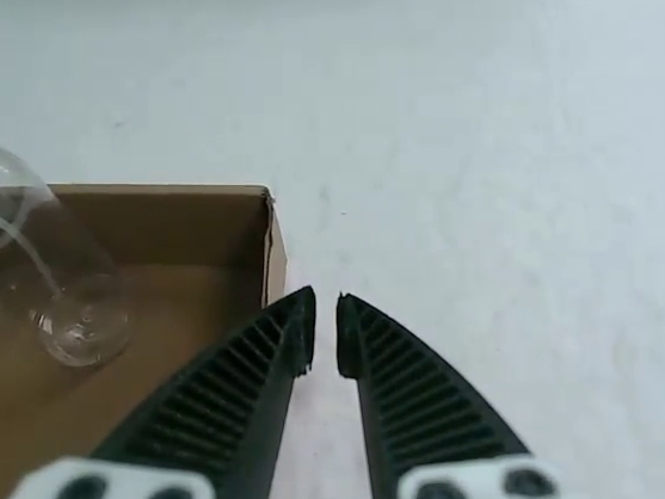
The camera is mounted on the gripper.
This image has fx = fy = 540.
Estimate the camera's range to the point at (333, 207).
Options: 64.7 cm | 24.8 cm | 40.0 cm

24.8 cm

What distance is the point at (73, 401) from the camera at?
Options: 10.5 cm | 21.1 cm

21.1 cm

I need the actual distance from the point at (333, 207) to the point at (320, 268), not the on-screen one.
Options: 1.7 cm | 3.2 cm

3.2 cm

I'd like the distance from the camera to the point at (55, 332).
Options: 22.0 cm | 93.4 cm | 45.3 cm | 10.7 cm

22.0 cm

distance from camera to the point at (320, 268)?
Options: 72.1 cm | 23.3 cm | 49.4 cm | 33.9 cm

23.3 cm

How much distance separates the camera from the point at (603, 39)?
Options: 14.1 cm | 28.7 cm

28.7 cm

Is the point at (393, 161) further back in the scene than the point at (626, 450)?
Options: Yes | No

Yes

